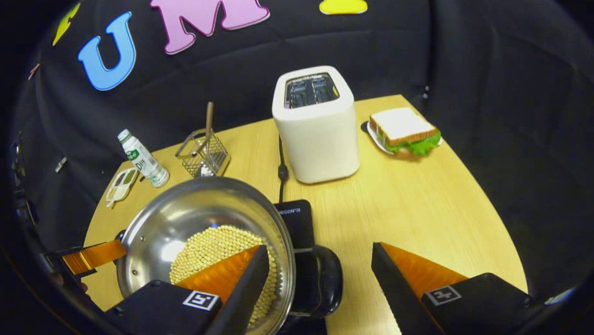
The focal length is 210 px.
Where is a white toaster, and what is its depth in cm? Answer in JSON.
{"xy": [316, 126], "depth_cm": 29.2}
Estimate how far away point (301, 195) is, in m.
0.380
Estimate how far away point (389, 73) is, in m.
0.715
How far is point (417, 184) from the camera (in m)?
0.339
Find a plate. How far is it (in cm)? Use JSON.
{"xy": [378, 141], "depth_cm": 42.1}
